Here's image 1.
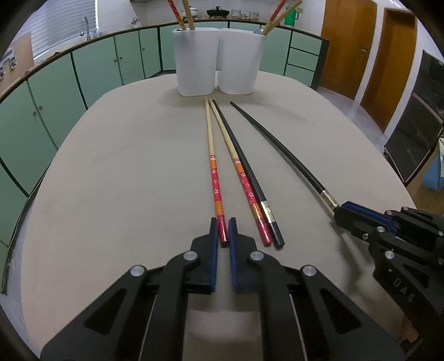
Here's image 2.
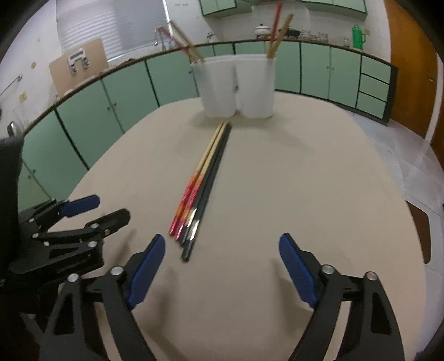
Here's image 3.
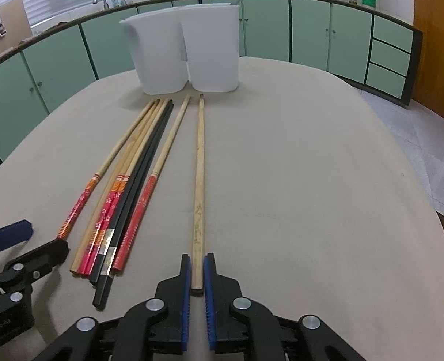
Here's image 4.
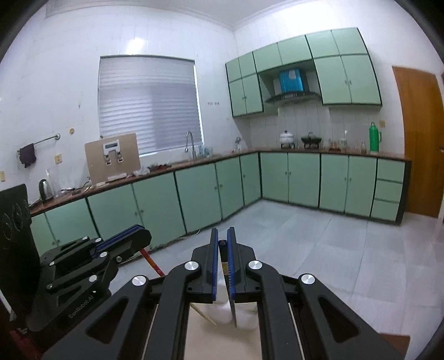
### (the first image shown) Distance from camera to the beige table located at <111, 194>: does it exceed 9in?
Nope

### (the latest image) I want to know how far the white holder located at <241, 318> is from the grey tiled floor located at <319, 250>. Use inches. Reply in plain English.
It comes to 49.6in.

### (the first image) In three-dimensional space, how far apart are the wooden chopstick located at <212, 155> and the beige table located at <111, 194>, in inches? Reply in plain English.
I'd say 4.2in.

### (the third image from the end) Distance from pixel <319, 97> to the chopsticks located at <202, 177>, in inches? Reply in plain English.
It's about 84.3in.

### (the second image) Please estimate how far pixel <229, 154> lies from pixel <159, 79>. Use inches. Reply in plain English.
Just about 60.2in.

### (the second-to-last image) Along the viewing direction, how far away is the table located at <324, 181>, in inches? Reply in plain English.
Close to 6.3in.

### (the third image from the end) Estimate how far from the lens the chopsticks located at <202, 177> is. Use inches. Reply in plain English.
Approximately 7.8in.

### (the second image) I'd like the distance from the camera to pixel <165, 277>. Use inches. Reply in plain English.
5.0in from the camera.

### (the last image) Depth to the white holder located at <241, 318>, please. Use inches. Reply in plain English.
Approximately 12.4in.

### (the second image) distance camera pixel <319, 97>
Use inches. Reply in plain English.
Somewhere near 62.6in.

